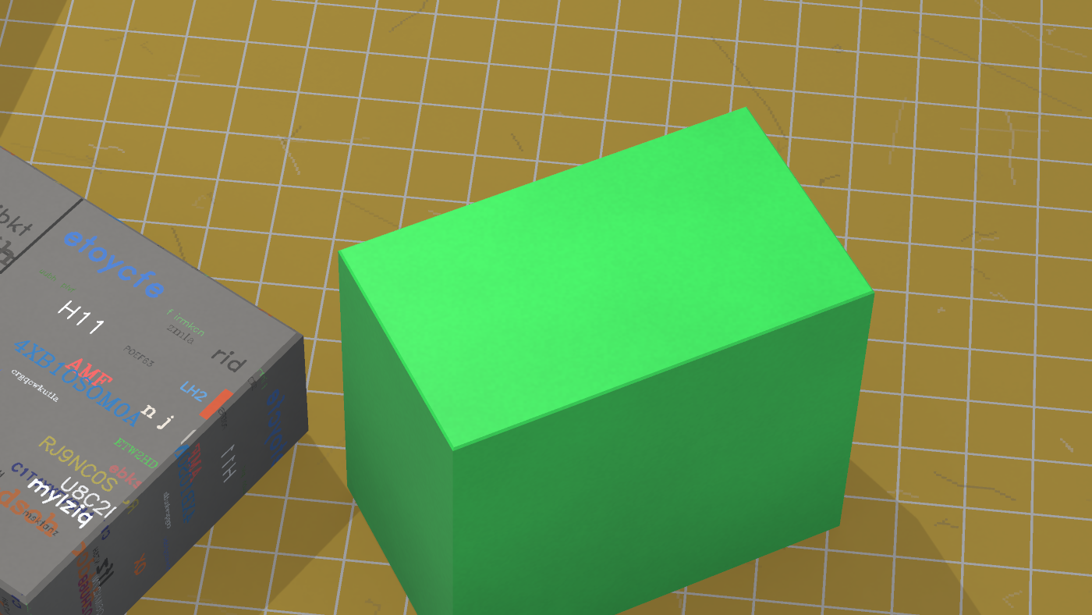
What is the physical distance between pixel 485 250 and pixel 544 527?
4.3 centimetres

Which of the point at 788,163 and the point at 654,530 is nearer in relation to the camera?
the point at 654,530

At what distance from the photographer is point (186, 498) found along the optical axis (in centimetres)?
55.3

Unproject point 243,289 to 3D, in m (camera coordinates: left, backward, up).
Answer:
(0.052, -0.598, 0.003)

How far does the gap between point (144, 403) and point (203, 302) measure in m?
0.022

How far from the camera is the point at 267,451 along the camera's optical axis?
57.0cm

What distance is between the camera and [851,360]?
53.3cm

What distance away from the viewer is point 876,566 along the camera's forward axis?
0.565 metres

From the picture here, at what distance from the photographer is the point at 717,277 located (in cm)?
52.3

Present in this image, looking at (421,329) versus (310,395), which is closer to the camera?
(421,329)

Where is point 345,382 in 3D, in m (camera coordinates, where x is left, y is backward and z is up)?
(0.032, -0.549, -0.012)

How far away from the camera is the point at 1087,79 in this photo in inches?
24.91

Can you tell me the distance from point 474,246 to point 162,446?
0.060 meters

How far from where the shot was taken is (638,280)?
0.522 m

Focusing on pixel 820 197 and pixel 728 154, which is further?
pixel 820 197

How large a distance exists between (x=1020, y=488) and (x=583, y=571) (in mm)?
80

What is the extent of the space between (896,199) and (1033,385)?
0.046 metres

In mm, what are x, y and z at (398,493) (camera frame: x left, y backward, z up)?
(23, -541, -29)

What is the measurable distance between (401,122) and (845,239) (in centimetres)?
8.2

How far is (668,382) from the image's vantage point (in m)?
0.515

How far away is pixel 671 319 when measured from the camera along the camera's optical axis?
51.8 cm
